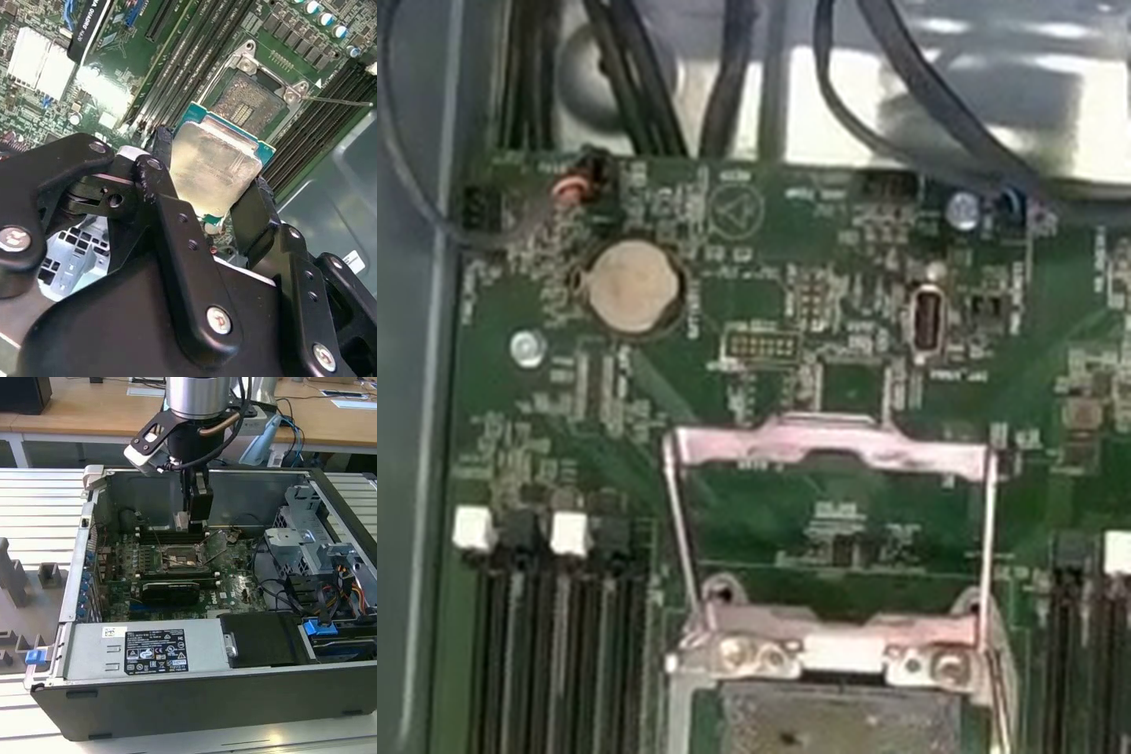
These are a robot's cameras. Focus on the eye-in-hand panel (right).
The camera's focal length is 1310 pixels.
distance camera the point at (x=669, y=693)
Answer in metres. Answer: 0.28 metres from the camera.
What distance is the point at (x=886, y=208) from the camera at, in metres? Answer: Approximately 0.29 metres.
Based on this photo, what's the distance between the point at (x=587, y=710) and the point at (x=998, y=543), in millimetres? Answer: roughly 96 millimetres
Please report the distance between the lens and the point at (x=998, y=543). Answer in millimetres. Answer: Its depth is about 278 millimetres.
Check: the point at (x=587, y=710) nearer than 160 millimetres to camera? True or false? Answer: False.
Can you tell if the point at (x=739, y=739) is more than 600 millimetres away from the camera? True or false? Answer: False.
